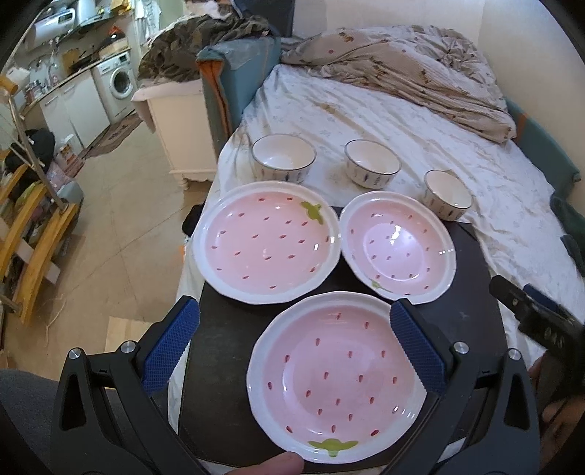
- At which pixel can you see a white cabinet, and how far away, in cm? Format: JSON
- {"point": [179, 121], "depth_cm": 68.6}
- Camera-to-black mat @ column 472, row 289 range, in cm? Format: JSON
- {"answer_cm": 28.1}
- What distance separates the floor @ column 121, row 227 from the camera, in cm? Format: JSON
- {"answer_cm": 88.9}
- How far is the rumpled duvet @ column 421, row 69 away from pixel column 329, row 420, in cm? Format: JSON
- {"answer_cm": 120.5}
